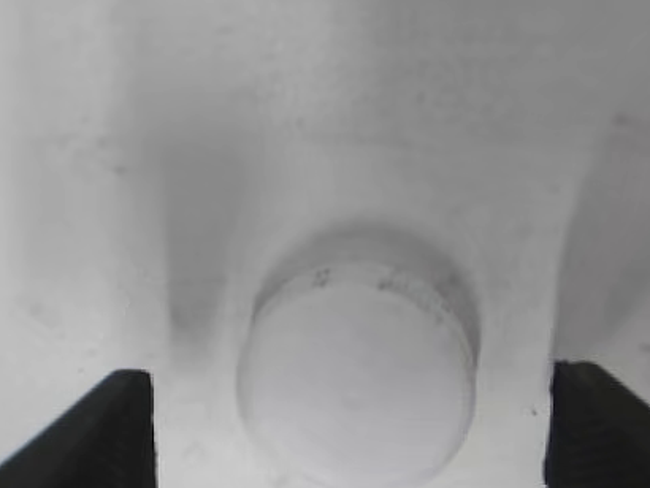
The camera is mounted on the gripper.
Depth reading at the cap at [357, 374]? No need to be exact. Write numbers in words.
thirteen centimetres
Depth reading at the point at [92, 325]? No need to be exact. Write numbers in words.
fourteen centimetres
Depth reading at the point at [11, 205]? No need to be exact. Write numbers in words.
thirteen centimetres
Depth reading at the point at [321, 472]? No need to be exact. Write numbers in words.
thirteen centimetres
